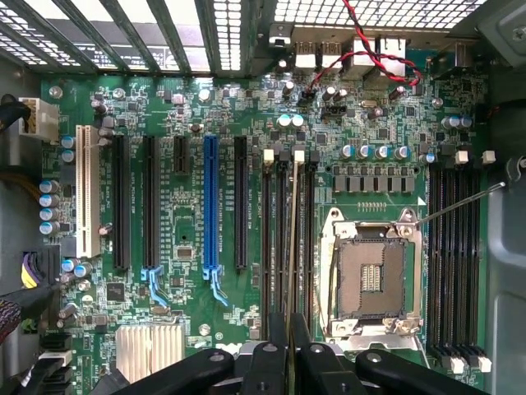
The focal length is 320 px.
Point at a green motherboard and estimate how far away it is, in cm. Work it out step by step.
Pixel: (159, 284)
Edges: (264, 77), (265, 335)
Apparent size = sqrt((265 - 264)**2 + (335 - 77)**2) = 258 px
Actual size ~ 18.4 cm
Distance from the camera = focal length * actual size / apparent size = 320 * 18.4 / 258 = 22.8 cm
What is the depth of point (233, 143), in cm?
23.0
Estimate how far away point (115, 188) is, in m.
0.216
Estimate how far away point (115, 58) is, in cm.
20.0
